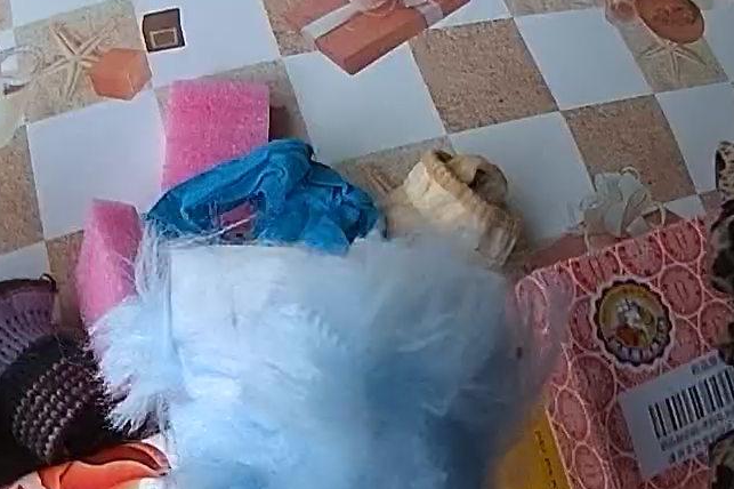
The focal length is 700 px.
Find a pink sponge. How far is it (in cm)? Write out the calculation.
Position in the image: (212, 126)
Edges: (162, 134), (271, 134)
Apparent size = 271 - 162 = 109 px
Physical size: about 4.8 cm
Distance = focal length * physical size / apparent size = 700 * 4.8 / 109 = 30.8 cm
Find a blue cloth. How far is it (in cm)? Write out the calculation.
Position in the image: (269, 206)
Edges: (177, 184), (373, 201)
Apparent size = sqrt((373 - 177)^2 + (201 - 184)^2) = 197 px
Physical size: about 7.4 cm
Distance = focal length * physical size / apparent size = 700 * 7.4 / 197 = 26.3 cm
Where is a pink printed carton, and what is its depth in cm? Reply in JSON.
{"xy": [623, 371], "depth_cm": 15.6}
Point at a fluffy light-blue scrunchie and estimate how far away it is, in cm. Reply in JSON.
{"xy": [327, 440], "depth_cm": 8.0}
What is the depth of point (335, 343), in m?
0.078
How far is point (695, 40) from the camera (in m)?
0.373
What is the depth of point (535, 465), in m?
0.192
